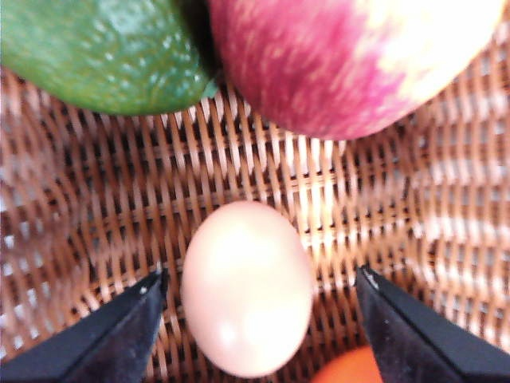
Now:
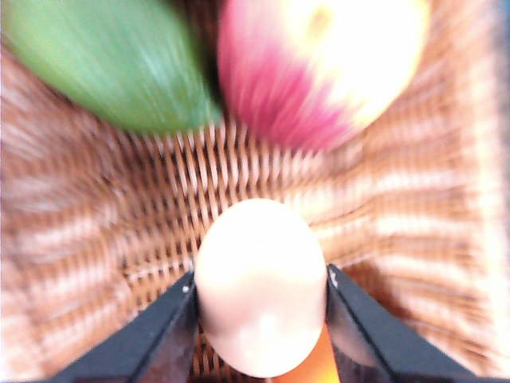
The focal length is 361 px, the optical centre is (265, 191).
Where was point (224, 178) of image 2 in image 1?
[221, 166]
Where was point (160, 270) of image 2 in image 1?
hidden
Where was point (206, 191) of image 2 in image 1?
[198, 182]
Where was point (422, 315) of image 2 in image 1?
hidden
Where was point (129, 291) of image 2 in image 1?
hidden
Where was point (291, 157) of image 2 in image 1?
[307, 143]
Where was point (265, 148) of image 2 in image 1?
[275, 128]
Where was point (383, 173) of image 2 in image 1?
[430, 163]
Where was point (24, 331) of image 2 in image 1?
out of view
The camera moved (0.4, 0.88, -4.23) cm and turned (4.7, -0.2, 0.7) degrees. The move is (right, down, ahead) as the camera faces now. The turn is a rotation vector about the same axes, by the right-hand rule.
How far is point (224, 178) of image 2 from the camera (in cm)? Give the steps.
Same point in image 1: (221, 166)
Lens distortion: small
Corrected for the turn = (221, 166) rotated by (-4.7, 0.2, -0.7) degrees = (222, 196)
Parallax in y = 196 - 178 = 18 px
Pixels from centre = 196 - 191 = 5 px
Depth = (focal length × move down - pixels from centre × move ahead) / parallax = (361 × 0.88 - 5 × (-4.23)) / 18 = (317.68 - (-21.15)) / 18 = 338.83 / 18 = 18.8 cm
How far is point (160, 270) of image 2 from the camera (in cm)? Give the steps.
Same point in image 1: hidden, so can't triangulate
Depth by eye ≈ 18.7 cm
